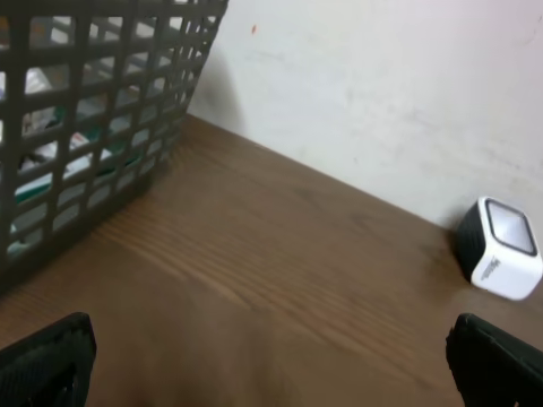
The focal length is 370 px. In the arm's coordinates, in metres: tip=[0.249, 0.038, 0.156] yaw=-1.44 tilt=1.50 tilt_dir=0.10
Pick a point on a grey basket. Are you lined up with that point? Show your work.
Grey basket: pixel (118, 51)
Spot straight below the gripper: below the image
Gap right in the image ~ -0.102 m
Gap up in the image ~ 0.171 m
Image right, in the arm's axes = (cos(yaw), sin(yaw)) = (cos(-1.44), sin(-1.44)) = (0.130, -0.991)
Image up, in the arm's axes = (-sin(yaw), cos(yaw)) = (0.991, 0.130)
Move = gap right * image right + gap up * image up = -0.102 * (0.130, -0.991) + 0.171 * (0.991, 0.130) = (0.156, 0.123) m
Goal = tip + move = (0.249, 0.038) + (0.156, 0.123) = (0.405, 0.161) m
Distance to move = sqrt(0.156**2 + 0.123**2) = 0.199 m
Lined up (within 0.02 m)? 0.199 >= 0.02, so no
